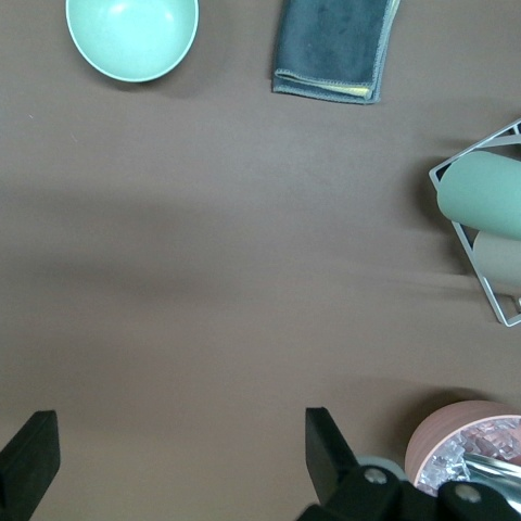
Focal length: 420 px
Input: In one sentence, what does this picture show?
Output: It shows your open black gripper over a brownish-grey surface, with a mint green bowl, a folded blue cloth, a rack holding two rounded items, and a pink bowl of clear, ice-like chunks around the edges.
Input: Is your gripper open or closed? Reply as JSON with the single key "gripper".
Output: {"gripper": "open"}
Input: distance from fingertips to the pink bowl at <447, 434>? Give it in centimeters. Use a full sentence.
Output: Right now, the pink bowl at <447, 434> is 44.4 cm from the gripper tips.
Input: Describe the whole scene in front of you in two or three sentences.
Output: You are looking down at a plain brownish-grey surface with a mint green bowl and a folded dark blue cloth near the top. On the right, a light-coloured rack holds a green item and a pale one, and below it is a pink bowl of clear, ice-like pieces with a metal utensil in it. The black fingers of your gripper show at the bottom of the view.
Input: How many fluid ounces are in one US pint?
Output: One US pint is 16 US fluid ounces.
